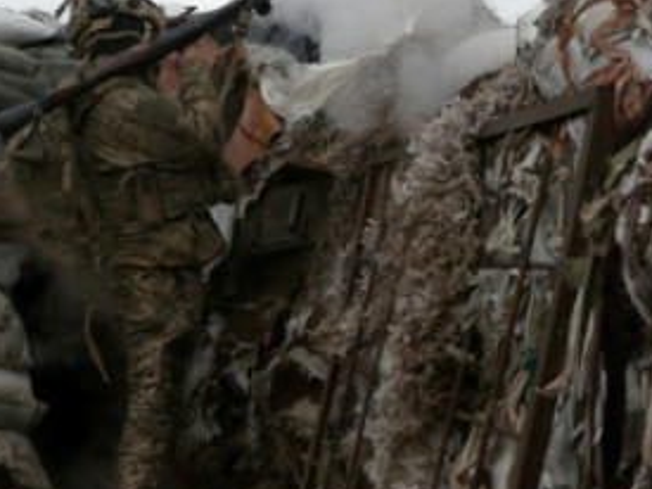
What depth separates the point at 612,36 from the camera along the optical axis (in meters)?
2.99

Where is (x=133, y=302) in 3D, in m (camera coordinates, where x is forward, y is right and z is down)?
(5.19, -0.91, 0.27)

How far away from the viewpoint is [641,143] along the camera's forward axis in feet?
8.59

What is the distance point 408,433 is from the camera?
3.36m

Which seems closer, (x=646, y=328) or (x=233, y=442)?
(x=646, y=328)

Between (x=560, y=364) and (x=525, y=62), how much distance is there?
1.15 meters

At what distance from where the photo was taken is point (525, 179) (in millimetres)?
3281

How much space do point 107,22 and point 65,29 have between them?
3.80 feet

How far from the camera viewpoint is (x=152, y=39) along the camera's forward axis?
512 cm

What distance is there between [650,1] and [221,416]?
140 inches

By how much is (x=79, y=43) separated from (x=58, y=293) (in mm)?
1359

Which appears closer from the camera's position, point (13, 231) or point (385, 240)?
point (385, 240)

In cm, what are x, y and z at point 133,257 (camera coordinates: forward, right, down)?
(514, -91, 6)

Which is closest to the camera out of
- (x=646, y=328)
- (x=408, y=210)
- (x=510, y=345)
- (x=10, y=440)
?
(x=646, y=328)

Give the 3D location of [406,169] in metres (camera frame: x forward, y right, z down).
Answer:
(3.84, 0.28, -0.26)

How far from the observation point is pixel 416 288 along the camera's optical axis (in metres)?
3.50

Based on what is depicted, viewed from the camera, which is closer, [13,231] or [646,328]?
[646,328]

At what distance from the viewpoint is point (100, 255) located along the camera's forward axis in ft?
17.2

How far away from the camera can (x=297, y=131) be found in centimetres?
572

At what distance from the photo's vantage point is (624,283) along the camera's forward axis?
253cm

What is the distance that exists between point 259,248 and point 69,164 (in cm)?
123

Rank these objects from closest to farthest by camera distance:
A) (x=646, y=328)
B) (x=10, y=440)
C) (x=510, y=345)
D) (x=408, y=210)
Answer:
(x=646, y=328)
(x=510, y=345)
(x=408, y=210)
(x=10, y=440)

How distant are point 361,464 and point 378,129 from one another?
1730 mm
